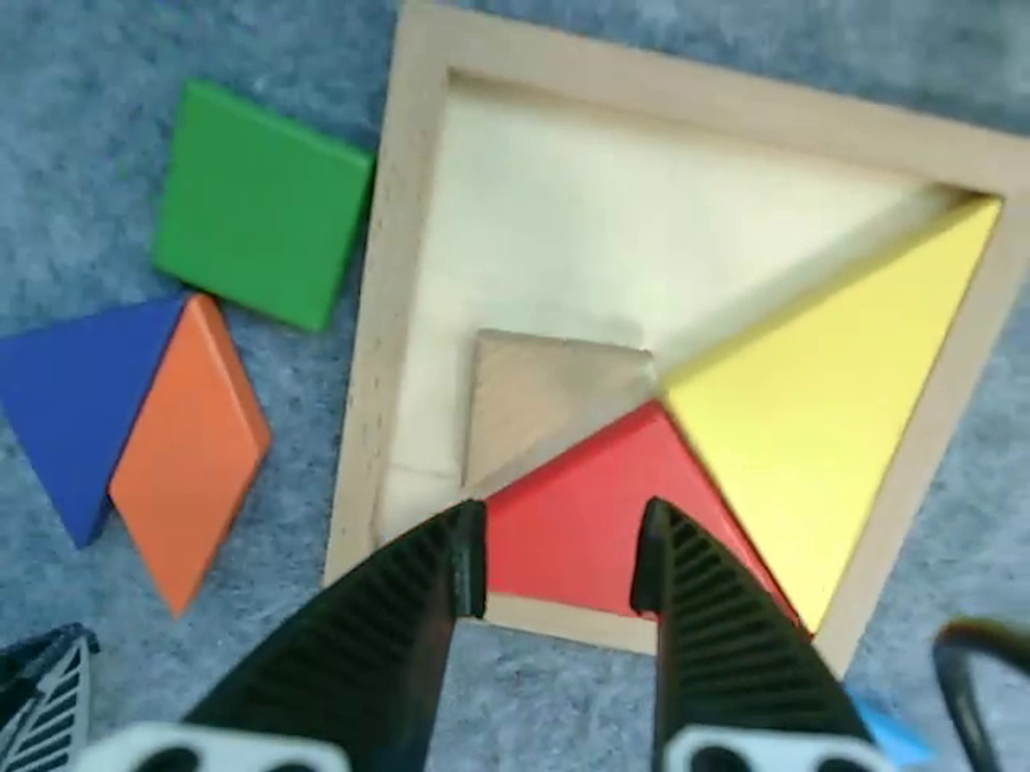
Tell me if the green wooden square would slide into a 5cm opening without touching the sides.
Yes.

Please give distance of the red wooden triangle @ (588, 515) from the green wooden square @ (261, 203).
Approx. 9cm.

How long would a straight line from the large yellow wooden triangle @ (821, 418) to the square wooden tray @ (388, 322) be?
Approx. 9cm.

